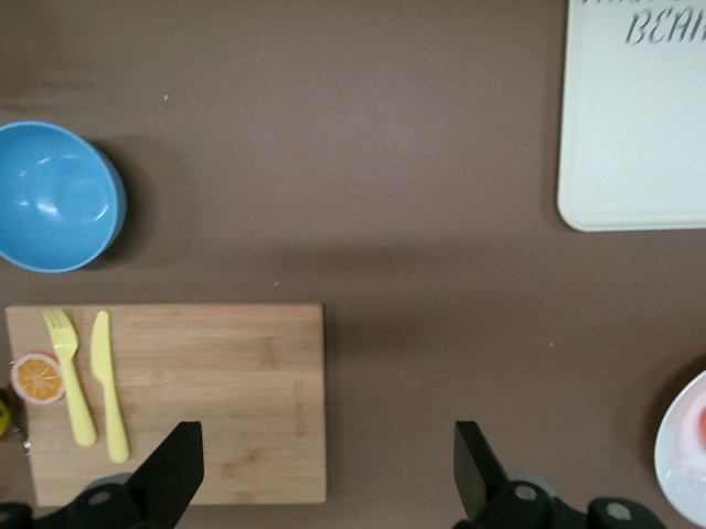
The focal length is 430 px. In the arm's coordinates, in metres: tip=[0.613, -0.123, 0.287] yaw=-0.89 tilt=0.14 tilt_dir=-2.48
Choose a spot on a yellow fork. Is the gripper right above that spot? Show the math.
Yellow fork: pixel (62, 333)
Spot straight below the gripper: (347, 265)
Offset right in the image: about -0.297 m
Offset up in the image: about -0.059 m
Image right, in the arm's axes = (cos(yaw), sin(yaw)) = (cos(-0.89), sin(-0.89)) = (0.629, -0.777)
Image up, in the arm's axes = (-sin(yaw), cos(yaw)) = (0.777, 0.629)
Move = offset right * image right + offset up * image up = -0.297 * (0.629, -0.777) + (-0.059) * (0.777, 0.629) = (-0.233, 0.194) m
Target = tip + move = (0.613, -0.123) + (-0.233, 0.194) = (0.380, 0.071) m
Length of the move = sqrt((-0.233)^2 + 0.194^2) = 0.303 m
Lined up (within 0.02 m)? 0.303 >= 0.02, so no
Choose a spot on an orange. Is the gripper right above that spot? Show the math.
Orange: pixel (35, 374)
Spot straight below the gripper: (347, 265)
Offset right in the image: about -0.335 m
Offset up in the image: about -0.105 m
Image right, in the arm's axes = (cos(yaw), sin(yaw)) = (cos(-0.89), sin(-0.89)) = (0.629, -0.777)
Image up, in the arm's axes = (-sin(yaw), cos(yaw)) = (0.777, 0.629)
Move = offset right * image right + offset up * image up = -0.335 * (0.629, -0.777) + (-0.105) * (0.777, 0.629) = (-0.292, 0.194) m
Target = tip + move = (0.613, -0.123) + (-0.292, 0.194) = (0.321, 0.071) m
Length of the move = sqrt((-0.292)^2 + 0.194^2) = 0.351 m
Lined up (within 0.02 m)? 0.351 >= 0.02, so no
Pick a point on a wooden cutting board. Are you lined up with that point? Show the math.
Wooden cutting board: pixel (234, 368)
Spot straight below the gripper: (347, 265)
Offset right in the image: about -0.124 m
Offset up in the image: about -0.105 m
Image right, in the arm's axes = (cos(yaw), sin(yaw)) = (cos(-0.89), sin(-0.89)) = (0.629, -0.777)
Image up, in the arm's axes = (-sin(yaw), cos(yaw)) = (0.777, 0.629)
Move = offset right * image right + offset up * image up = -0.124 * (0.629, -0.777) + (-0.105) * (0.777, 0.629) = (-0.160, 0.030) m
Target = tip + move = (0.613, -0.123) + (-0.160, 0.030) = (0.453, -0.093) m
Length of the move = sqrt((-0.160)^2 + 0.030^2) = 0.163 m
Lined up (within 0.02 m)? 0.163 >= 0.02, so no
